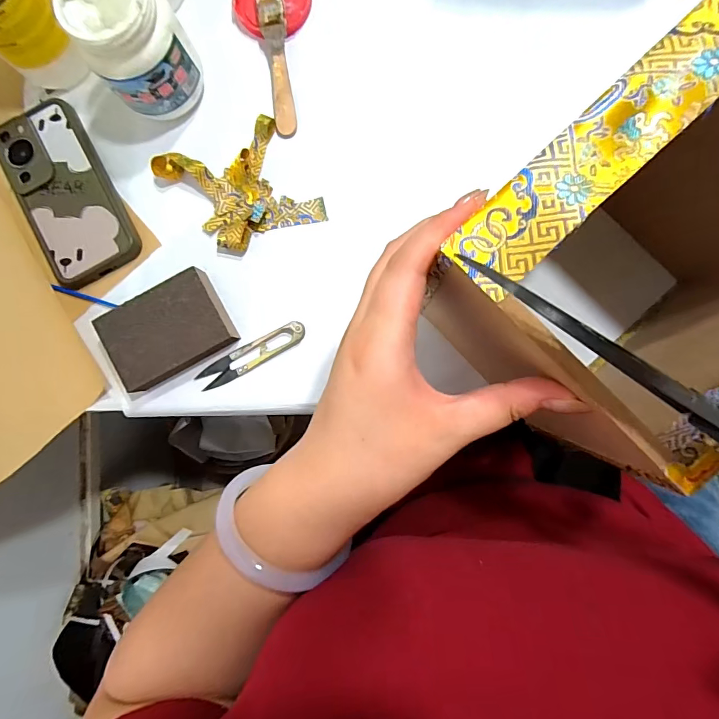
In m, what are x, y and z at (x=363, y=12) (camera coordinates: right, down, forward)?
(0.004, -0.318, 0.365)

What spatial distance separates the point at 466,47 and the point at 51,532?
0.82m

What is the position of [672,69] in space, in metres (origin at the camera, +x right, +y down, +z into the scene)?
(0.132, -0.123, 0.168)

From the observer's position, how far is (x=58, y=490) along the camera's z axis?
649 millimetres

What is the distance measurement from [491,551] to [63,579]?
0.72 metres

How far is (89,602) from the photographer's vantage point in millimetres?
691

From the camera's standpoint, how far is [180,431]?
2.583ft

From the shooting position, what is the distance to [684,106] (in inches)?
6.54

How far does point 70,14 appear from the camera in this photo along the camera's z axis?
29.0cm

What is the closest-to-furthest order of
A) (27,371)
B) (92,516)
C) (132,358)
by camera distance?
(132,358) < (27,371) < (92,516)

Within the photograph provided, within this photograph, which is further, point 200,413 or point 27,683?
point 27,683

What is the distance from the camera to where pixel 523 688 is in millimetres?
167

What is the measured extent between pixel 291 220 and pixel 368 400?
0.23m

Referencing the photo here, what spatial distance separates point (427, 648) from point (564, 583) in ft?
0.23

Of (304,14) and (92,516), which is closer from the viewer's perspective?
(304,14)

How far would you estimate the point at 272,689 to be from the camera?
0.627 ft

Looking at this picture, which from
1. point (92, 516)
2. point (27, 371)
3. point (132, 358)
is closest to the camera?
point (132, 358)

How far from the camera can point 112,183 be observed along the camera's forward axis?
371 millimetres

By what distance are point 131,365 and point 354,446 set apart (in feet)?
0.77

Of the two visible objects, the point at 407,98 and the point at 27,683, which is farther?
the point at 27,683

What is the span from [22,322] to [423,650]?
16.36 inches

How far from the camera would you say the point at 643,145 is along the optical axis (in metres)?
0.17

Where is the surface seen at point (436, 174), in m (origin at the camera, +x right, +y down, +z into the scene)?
(0.067, -0.161, 0.352)
